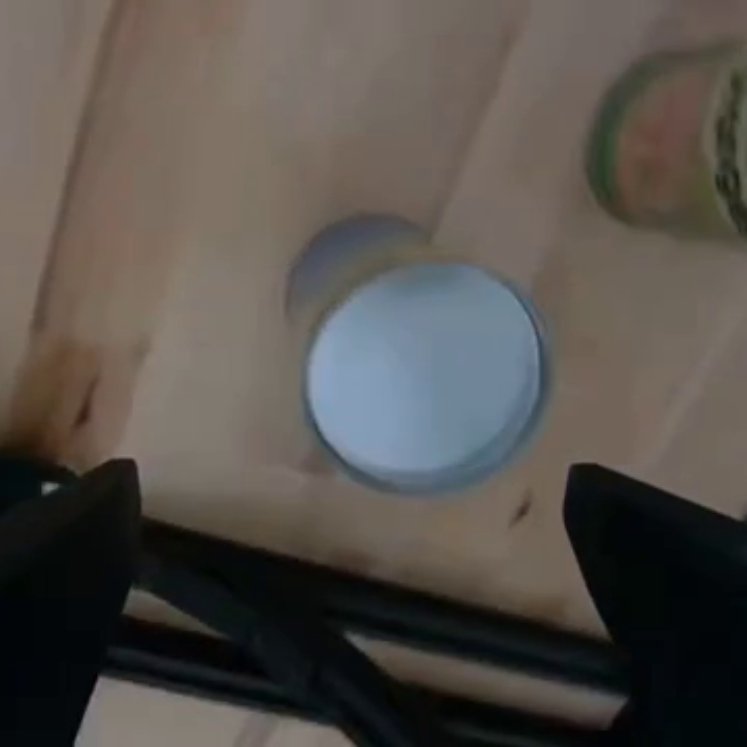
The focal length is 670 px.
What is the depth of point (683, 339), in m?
0.286
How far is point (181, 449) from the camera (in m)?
0.284
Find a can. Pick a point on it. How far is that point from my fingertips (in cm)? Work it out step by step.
Where the fingertips would meet: pixel (366, 497), depth: about 11.0 cm
Can: pixel (416, 324), depth: about 17.1 cm
Ahead = object depth - fingertip depth = 17.1 - 11.0 = 6.1 cm
Right of the fingertips: about 1.8 cm
Down from the fingertips: about -3.3 cm
Distance = sqrt(ahead^2 + right^2 + down^2) = sqrt(6.1^2 + 1.8^2 + (-3.3)^2) = 7.2 cm
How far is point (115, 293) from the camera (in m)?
0.260
